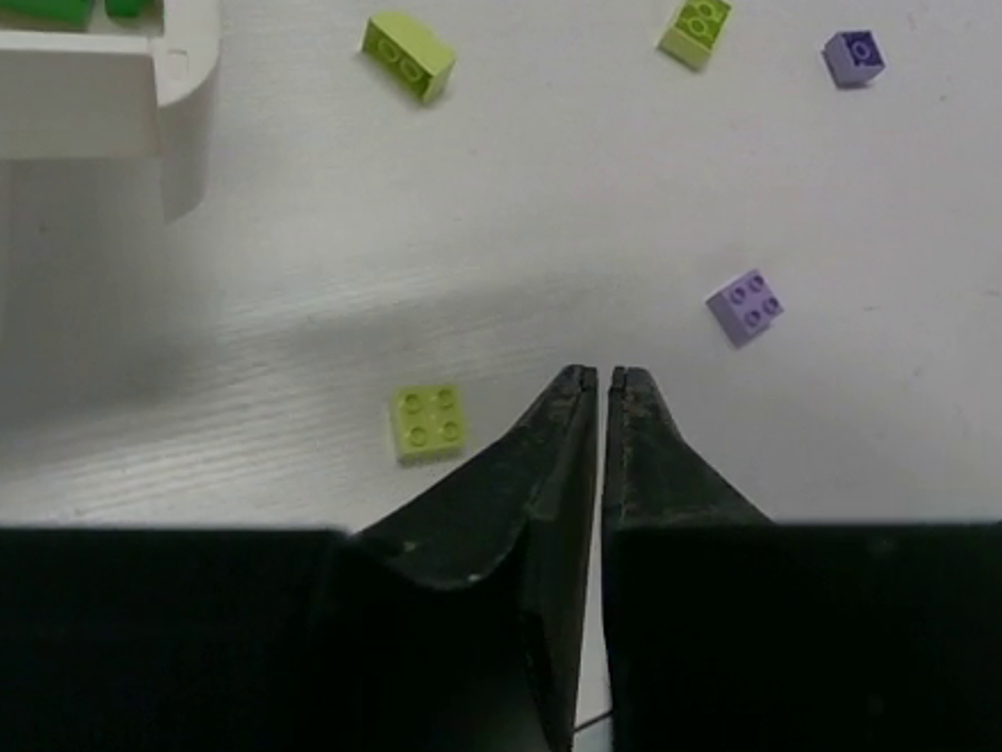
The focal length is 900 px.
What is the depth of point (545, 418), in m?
0.117
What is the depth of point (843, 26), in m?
0.679
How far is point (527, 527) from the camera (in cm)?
8.1
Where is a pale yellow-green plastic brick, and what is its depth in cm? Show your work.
Pixel: (408, 48)
Edges: (371, 17), (445, 84)
Size in the image = sqrt((445 - 371)**2 + (84 - 17)**2) = 100 px
Physical size ~ 5.2 cm
Distance = focal length * physical size / size in the image = 900 * 5.2 / 100 = 46.8 cm
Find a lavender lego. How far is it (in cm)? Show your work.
Pixel: (741, 304)
Edges: (720, 325), (771, 290)
Size in the image = sqrt((771 - 720)**2 + (325 - 290)**2) = 62 px
Physical size ~ 3.7 cm
Distance = focal length * physical size / size in the image = 900 * 3.7 / 62 = 53.7 cm
